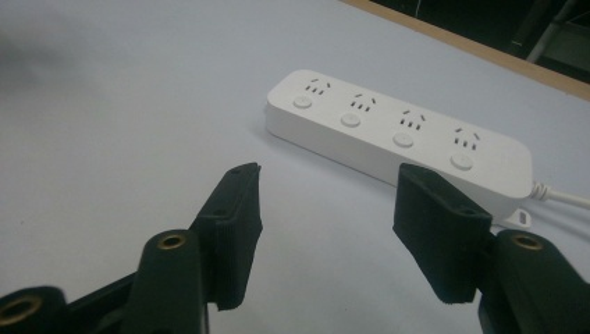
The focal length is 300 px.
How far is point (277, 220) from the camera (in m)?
0.20
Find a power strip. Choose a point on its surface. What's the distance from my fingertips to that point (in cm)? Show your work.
Where the fingertips would meet: at (318, 184), depth ≈ 11.2 cm
Power strip: at (372, 131), depth ≈ 22.5 cm
Forward = object depth - fingertip depth = 22.5 - 11.2 = 11.3 cm
Right of the fingertips ≈ 4.9 cm
Down from the fingertips ≈ -3.3 cm
Distance = √(forward² + right² + down²) = √(11.3² + 4.9² + (-3.3)²) = 12.8 cm
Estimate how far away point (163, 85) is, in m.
0.30
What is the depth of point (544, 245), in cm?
6.5
